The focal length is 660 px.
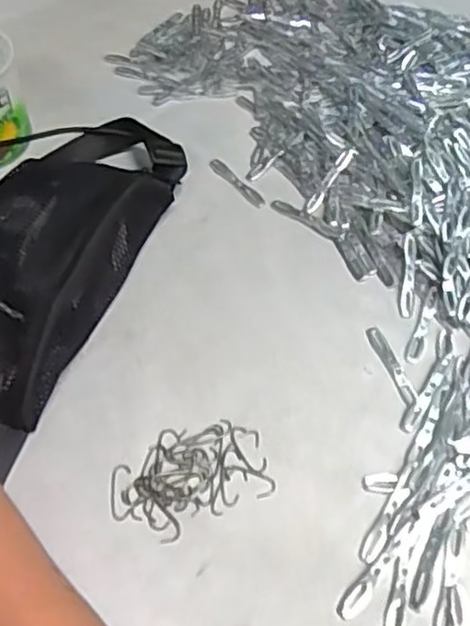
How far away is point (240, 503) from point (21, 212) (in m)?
0.244

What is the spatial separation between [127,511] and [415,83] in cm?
46.7

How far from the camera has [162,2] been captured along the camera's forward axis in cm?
72.7

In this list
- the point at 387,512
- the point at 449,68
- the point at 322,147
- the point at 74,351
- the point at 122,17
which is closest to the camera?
the point at 387,512

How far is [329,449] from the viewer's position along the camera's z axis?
0.447 m

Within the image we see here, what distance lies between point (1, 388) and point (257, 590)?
0.209 m

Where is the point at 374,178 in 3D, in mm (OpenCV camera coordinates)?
(120, -118, 557)

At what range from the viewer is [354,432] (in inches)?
17.82

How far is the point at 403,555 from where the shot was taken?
409 mm

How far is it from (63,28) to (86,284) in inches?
15.67

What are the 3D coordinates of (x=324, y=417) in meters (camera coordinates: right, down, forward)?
(0.061, 0.068, 0.457)

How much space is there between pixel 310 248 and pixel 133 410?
190 millimetres

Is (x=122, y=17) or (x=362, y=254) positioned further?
(x=122, y=17)

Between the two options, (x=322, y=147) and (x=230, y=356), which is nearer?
(x=230, y=356)

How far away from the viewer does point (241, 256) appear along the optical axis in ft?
1.688

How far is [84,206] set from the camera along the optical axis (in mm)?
478

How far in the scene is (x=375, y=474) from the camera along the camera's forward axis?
43.6cm

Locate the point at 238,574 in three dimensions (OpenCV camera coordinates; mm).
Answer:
(3, 150, 407)

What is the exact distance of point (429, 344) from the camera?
49.3cm

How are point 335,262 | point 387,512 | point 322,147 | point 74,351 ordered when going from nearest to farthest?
1. point 387,512
2. point 74,351
3. point 335,262
4. point 322,147

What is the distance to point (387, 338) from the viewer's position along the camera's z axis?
494mm

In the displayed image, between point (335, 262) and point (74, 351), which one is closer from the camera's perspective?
point (74, 351)

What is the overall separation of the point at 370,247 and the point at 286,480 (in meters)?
0.205
